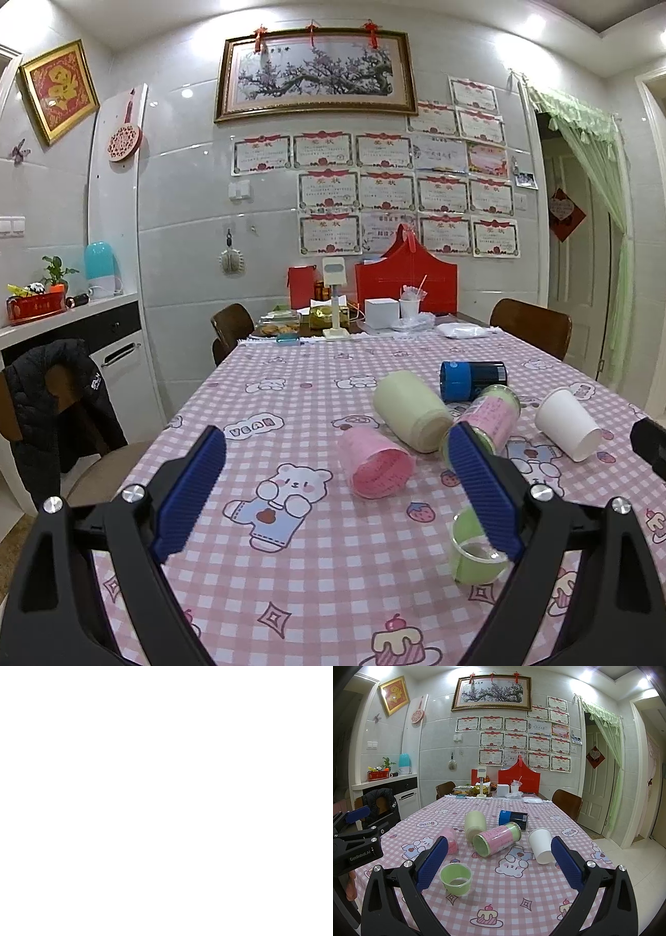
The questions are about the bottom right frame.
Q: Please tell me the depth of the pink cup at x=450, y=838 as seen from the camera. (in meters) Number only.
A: 0.311
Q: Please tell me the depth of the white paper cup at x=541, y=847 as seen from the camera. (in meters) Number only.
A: 0.296
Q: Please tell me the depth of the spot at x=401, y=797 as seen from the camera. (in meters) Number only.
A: 1.145
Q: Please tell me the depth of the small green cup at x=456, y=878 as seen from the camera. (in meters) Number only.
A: 0.236
